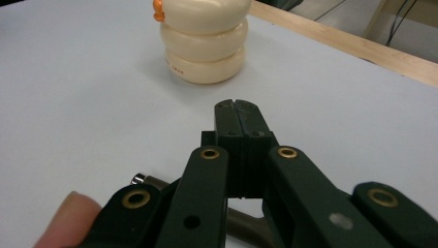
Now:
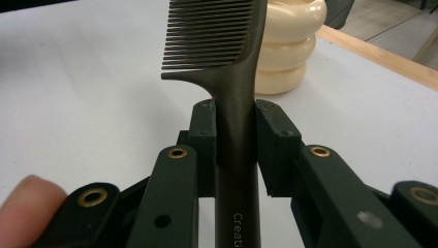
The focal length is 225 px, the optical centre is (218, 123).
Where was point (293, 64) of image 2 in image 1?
[230, 51]
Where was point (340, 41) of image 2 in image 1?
[283, 21]
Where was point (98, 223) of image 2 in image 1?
on the gripper
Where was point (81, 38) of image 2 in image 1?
[18, 45]
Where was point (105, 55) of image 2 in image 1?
[48, 61]
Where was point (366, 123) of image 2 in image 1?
[303, 98]
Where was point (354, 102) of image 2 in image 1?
[293, 80]
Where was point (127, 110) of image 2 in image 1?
[75, 115]
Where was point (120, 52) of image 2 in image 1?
[64, 56]
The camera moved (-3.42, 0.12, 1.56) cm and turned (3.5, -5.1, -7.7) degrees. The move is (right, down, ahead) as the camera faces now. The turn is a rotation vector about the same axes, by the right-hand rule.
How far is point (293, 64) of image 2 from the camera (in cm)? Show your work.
Same point in image 1: (230, 51)
Lens distortion: small
With the camera's turn undone = (230, 51) rotated by (-3.5, 5.1, 7.7) degrees = (258, 69)
Parallax in x = 258 - 293 = -35 px
Pixels from centre = 258 - 218 = 40 px
Depth = (focal length * move right - pixels from centre * move ahead) / parallax = (225 * (-3.42) - 40 * 1.56) / (-35) = (-769.5 - 62.4) / (-35) = -831.9 / (-35) = 23.8 cm
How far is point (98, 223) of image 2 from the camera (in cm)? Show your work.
Same point in image 1: it moves with the camera, so can't triangulate
Estimated depth ~ 5.1 cm
